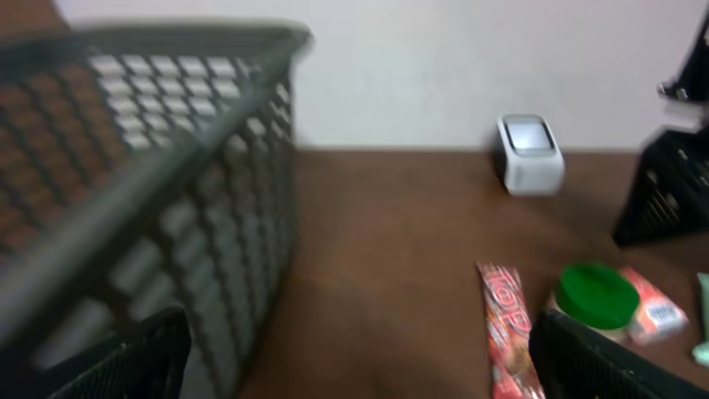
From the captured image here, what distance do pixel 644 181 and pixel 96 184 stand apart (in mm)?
552

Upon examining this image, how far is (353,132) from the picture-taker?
71.6 centimetres

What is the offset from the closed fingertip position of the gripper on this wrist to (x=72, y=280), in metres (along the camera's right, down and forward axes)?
(-0.098, -0.006, 0.028)

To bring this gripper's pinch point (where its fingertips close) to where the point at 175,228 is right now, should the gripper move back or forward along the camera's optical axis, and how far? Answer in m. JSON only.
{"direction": "forward", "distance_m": 0.092}

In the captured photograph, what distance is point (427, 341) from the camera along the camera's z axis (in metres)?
0.382

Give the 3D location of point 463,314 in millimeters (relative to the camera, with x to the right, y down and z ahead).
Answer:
(121, 130, 409)

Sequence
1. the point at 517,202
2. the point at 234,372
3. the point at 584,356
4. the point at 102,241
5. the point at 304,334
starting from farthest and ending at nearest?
the point at 517,202 → the point at 304,334 → the point at 234,372 → the point at 102,241 → the point at 584,356

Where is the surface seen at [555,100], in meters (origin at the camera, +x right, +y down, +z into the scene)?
(0.360, -0.182, 0.648)

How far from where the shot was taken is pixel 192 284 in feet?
0.697

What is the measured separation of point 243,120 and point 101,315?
0.129 meters

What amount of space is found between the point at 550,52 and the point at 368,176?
1.219 feet

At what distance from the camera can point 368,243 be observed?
0.506 meters

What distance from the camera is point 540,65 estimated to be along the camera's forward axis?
2.020ft

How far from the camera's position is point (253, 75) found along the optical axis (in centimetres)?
26.0

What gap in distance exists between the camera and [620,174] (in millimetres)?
626

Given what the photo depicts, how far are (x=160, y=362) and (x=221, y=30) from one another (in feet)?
1.230

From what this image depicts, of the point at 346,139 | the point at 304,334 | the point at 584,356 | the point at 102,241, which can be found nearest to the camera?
the point at 584,356

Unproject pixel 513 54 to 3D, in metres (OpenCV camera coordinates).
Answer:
(0.266, -0.247, 0.608)

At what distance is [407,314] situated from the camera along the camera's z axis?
41.1cm

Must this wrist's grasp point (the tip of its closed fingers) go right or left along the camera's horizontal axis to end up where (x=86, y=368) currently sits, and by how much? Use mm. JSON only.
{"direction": "left", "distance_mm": 47}

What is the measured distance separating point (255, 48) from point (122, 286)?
0.287 metres

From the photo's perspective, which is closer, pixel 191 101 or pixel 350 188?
pixel 191 101

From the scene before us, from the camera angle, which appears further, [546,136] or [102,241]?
[546,136]

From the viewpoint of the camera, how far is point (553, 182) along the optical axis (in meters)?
0.575

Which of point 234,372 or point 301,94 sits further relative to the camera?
point 301,94

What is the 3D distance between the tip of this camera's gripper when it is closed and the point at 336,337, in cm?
31.7

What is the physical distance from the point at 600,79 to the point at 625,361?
712 millimetres
